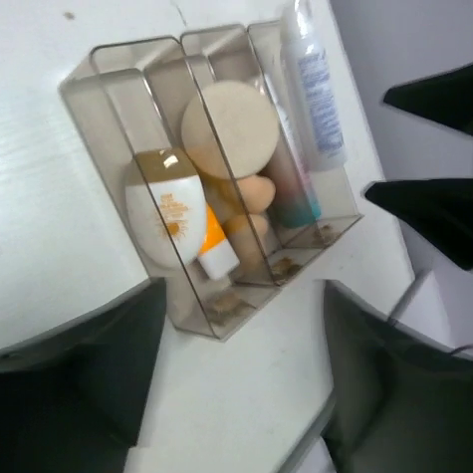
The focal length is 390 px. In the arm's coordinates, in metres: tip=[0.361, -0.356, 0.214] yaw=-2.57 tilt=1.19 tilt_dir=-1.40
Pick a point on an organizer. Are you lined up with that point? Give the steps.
Organizer: pixel (149, 102)
Going straight down, the gripper lands at: (63, 290)
Error right in the image ≈ 0.057 m
Error up in the image ≈ 0.167 m
Image right, in the arm's axes = (cos(yaw), sin(yaw)) = (cos(-2.57), sin(-2.57)) = (-0.841, -0.541)
Image up, in the arm's axes = (-sin(yaw), cos(yaw)) = (0.541, -0.841)
Move = error right × image right + error up × image up = 0.057 × (-0.841, -0.541) + 0.167 × (0.541, -0.841) = (0.042, -0.171) m
New position = tip + move = (0.361, -0.356) + (0.042, -0.171) = (0.403, -0.527) m
Length of the move = √(0.042² + (-0.171)²) = 0.176 m
Lined up (within 0.02 m)? 0.176 ≥ 0.02, so no
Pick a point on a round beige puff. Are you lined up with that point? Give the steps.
Round beige puff: pixel (242, 114)
Going straight down, the gripper lands at: (63, 290)
Error right in the image ≈ 0.124 m
Error up in the image ≈ 0.162 m
Image right, in the arm's axes = (cos(yaw), sin(yaw)) = (cos(-2.57), sin(-2.57)) = (-0.841, -0.541)
Image up, in the arm's axes = (-sin(yaw), cos(yaw)) = (0.541, -0.841)
Move = error right × image right + error up × image up = 0.124 × (-0.841, -0.541) + 0.162 × (0.541, -0.841) = (-0.017, -0.203) m
New position = tip + move = (0.361, -0.356) + (-0.017, -0.203) = (0.344, -0.559) m
Length of the move = √((-0.017)² + (-0.203)²) = 0.204 m
Lined up (within 0.02 m)? 0.204 ≥ 0.02, so no
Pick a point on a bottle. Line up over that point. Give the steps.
Bottle: pixel (305, 64)
Going straight down, the gripper lands at: (63, 290)
Error right in the image ≈ 0.169 m
Error up in the image ≈ 0.215 m
Image right, in the arm's axes = (cos(yaw), sin(yaw)) = (cos(-2.57), sin(-2.57)) = (-0.841, -0.541)
Image up, in the arm's axes = (-sin(yaw), cos(yaw)) = (0.541, -0.841)
Move = error right × image right + error up × image up = 0.169 × (-0.841, -0.541) + 0.215 × (0.541, -0.841) = (-0.026, -0.272) m
New position = tip + move = (0.361, -0.356) + (-0.026, -0.272) = (0.335, -0.628) m
Length of the move = √((-0.026)² + (-0.272)²) = 0.273 m
Lined up before the move (within 0.02 m)? 0.273 ≥ 0.02, so no
